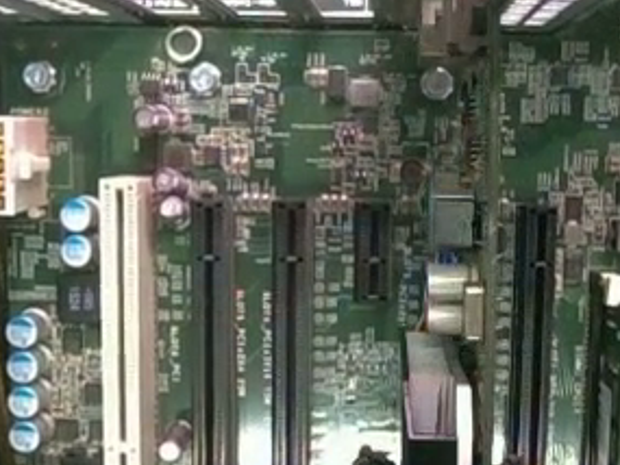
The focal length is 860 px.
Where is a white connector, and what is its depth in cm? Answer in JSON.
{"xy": [22, 133], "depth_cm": 20.1}
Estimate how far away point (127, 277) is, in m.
0.207
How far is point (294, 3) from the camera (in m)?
0.186
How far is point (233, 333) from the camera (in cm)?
22.1
